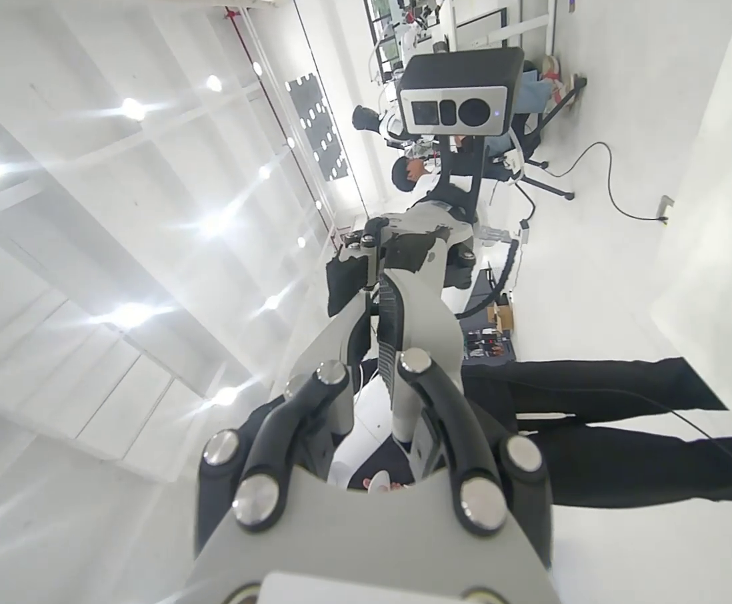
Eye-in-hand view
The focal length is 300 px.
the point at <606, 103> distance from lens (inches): 56.3
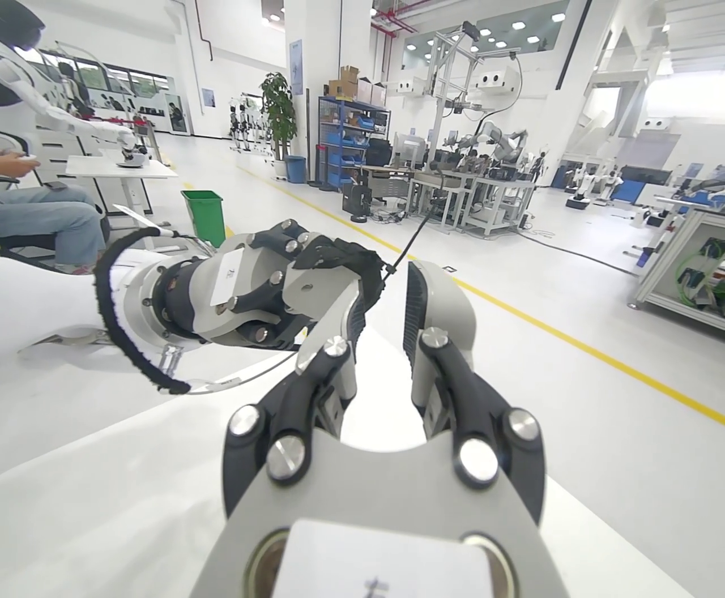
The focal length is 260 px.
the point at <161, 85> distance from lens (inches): 218.3
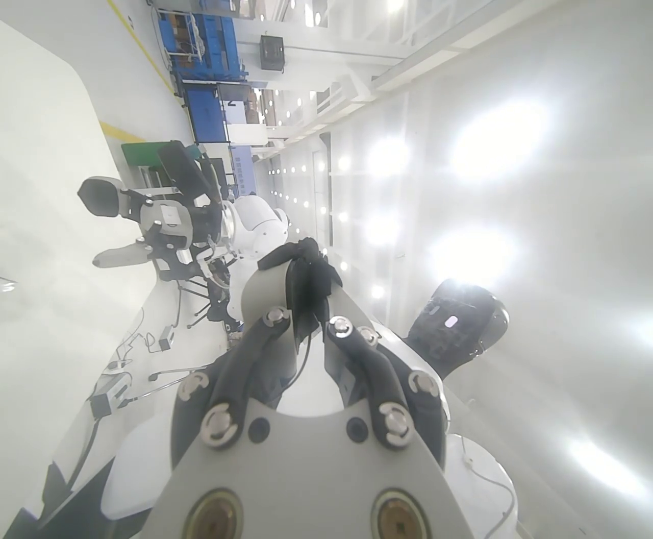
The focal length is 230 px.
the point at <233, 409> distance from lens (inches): 2.6
